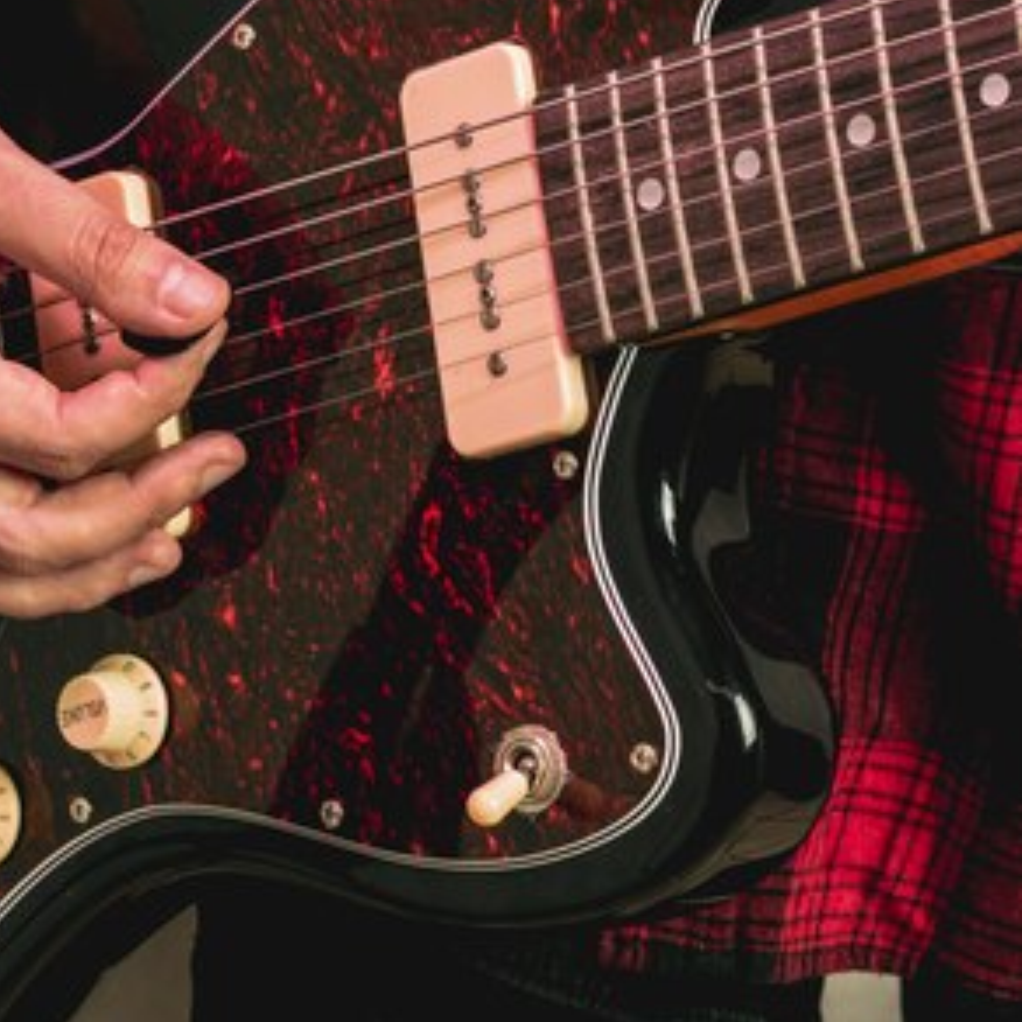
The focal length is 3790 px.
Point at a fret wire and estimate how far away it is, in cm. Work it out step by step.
Location: (834, 141)
Endpoints: (813, 8), (859, 271)
Size in the image = √((859 - 813)² + (271 - 8)²) = 267 px
Actual size ≈ 5.4 cm
Distance from the camera = focal length × actual size / size in the image = 3790 × 5.4 / 267 = 76.7 cm
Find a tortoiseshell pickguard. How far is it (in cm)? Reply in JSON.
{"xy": [344, 418], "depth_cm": 85.9}
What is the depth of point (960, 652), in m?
0.89
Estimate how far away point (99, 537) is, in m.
0.85
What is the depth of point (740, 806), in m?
0.79
